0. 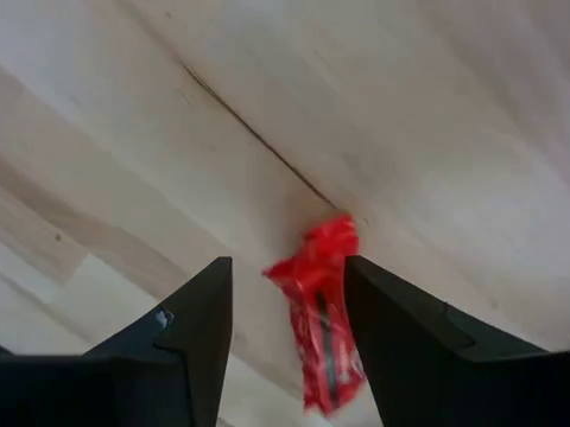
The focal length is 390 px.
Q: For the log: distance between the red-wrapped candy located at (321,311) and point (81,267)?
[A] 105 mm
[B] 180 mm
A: A
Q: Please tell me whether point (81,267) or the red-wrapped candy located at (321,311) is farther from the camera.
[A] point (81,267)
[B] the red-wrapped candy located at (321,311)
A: A
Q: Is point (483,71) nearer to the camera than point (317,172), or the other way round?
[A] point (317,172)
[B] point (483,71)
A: B
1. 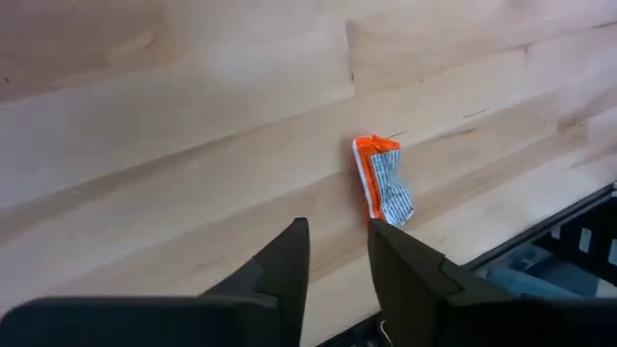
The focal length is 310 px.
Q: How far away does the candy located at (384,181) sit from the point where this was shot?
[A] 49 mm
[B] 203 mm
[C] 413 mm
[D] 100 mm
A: B
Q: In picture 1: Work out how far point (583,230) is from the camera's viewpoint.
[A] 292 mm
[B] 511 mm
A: B
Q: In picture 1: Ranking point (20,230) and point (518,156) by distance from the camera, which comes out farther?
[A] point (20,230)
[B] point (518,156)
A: B
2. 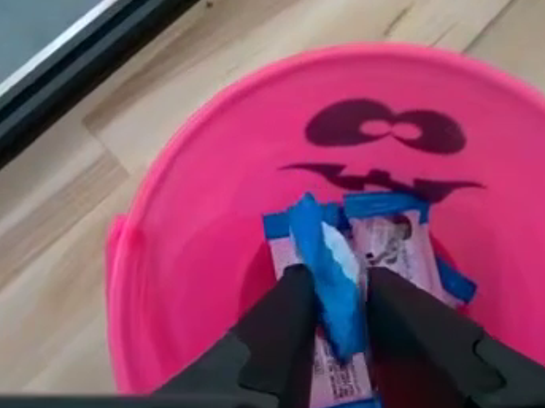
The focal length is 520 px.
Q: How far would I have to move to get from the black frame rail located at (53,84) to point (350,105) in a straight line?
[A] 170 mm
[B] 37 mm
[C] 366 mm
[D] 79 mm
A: A
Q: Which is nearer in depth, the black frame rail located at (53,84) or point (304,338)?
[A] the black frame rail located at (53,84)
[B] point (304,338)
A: B
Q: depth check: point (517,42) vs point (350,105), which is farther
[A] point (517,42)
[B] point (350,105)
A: A
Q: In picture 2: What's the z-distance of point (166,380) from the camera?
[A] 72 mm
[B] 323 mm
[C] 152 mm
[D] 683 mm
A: C
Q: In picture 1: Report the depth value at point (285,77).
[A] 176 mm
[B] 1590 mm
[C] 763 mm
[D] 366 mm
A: A
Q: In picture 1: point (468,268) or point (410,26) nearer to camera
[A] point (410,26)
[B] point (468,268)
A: A
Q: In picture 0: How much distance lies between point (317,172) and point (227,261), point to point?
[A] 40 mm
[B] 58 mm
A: A
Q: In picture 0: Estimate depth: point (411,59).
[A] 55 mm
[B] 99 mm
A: B
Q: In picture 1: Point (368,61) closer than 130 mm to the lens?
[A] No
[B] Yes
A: A
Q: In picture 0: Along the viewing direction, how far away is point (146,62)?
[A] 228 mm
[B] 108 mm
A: B
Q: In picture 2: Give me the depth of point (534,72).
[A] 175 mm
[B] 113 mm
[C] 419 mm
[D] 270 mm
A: D
